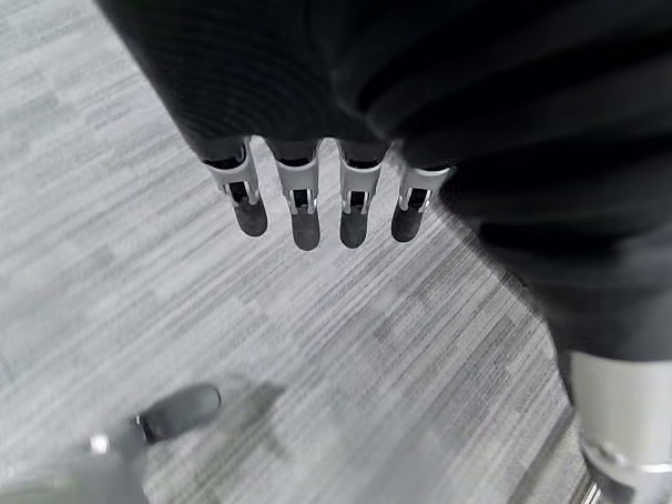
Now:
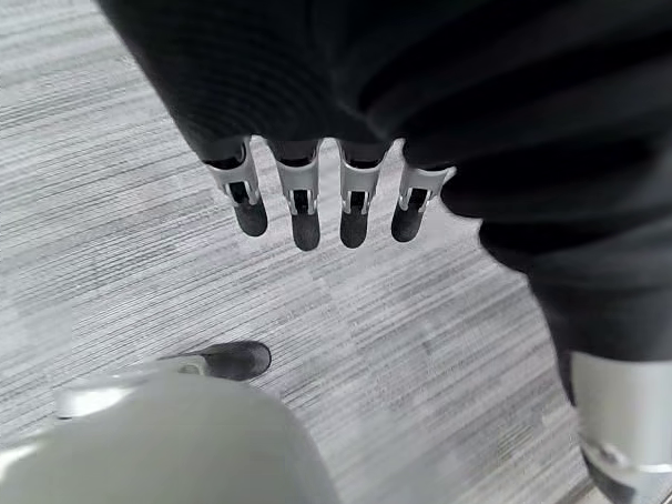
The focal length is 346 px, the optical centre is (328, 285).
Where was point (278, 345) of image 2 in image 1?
[225, 380]
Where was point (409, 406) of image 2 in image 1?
[376, 397]
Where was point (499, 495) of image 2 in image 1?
[487, 455]
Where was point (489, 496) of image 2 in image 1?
[477, 459]
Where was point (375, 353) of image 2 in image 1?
[327, 357]
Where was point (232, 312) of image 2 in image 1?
[167, 362]
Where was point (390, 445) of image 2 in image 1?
[367, 442]
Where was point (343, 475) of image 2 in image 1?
[328, 488]
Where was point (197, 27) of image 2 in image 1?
on the gripper
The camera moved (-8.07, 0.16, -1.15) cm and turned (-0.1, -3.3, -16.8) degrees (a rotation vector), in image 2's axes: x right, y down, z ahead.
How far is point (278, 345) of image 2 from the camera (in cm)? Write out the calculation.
Same point in image 1: (225, 380)
Lens distortion: small
With the camera's turn undone = (225, 380) rotated by (0.1, 3.3, 16.8) degrees = (224, 347)
Shift in x = 224 - 278 = -54 px
Pixels from centre = 224 - 328 = -104 px
Depth = (focal length * move right - pixels from centre * move ahead) / shift = (346 * (-8.07) - (-104) * (-1.15)) / (-54) = (-2792.22 - 119.6) / (-54) = -2911.82 / (-54) = 53.9 cm
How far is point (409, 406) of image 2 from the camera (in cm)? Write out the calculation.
Same point in image 1: (376, 397)
Lens distortion: small
With the camera's turn undone = (376, 397) rotated by (0.1, 3.3, 16.8) degrees = (361, 409)
Shift in x = 361 - 409 = -48 px
Pixels from centre = 361 - 328 = 33 px
Depth = (focal length * move right - pixels from centre * move ahead) / shift = (346 * (-8.07) - 33 * (-1.15)) / (-48) = (-2792.22 - (-37.95)) / (-48) = -2754.27 / (-48) = 57.4 cm
